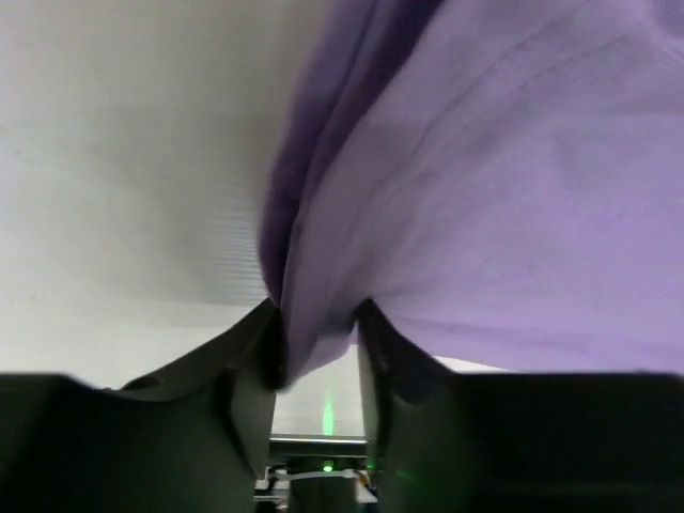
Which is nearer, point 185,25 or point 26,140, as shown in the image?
point 185,25

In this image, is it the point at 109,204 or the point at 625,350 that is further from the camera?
the point at 625,350

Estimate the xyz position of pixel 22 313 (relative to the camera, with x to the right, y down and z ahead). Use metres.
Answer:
(-0.118, 0.020, 0.158)

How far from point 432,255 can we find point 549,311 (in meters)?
0.060

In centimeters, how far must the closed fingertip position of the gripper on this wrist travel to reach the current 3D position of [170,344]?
7.6

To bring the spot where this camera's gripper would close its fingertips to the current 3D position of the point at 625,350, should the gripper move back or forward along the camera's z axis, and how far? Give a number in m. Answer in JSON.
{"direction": "forward", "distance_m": 0.031}

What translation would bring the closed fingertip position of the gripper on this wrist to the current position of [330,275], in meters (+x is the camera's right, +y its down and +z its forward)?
(0.004, -0.012, -0.026)

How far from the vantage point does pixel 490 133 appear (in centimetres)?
8.9

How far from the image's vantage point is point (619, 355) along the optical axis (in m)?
0.183

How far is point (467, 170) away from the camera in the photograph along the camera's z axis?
0.098 meters

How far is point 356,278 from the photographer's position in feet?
0.427

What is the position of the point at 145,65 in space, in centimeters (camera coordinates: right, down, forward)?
(-3.4, -3.5, 7.5)

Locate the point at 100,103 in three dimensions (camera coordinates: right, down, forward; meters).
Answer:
(-0.046, -0.031, 0.082)

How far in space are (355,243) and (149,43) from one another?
67mm

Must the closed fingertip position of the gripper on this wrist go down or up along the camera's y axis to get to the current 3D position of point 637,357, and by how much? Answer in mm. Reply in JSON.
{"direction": "down", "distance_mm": 26}

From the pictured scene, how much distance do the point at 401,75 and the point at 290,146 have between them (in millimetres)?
28

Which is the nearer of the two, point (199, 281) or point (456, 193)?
point (456, 193)

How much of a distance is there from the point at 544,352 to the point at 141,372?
6.42 inches

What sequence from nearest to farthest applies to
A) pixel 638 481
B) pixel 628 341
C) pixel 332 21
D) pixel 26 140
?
pixel 638 481, pixel 332 21, pixel 26 140, pixel 628 341

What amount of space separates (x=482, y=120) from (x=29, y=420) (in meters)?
0.089

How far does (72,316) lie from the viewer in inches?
6.32

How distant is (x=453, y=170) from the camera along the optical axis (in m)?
0.098

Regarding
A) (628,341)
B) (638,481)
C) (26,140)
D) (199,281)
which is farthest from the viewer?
(628,341)

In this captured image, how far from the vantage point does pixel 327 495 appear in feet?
1.132

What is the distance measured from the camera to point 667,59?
7.5 centimetres

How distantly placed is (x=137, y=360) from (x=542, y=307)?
0.178m

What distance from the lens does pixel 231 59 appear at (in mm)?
74
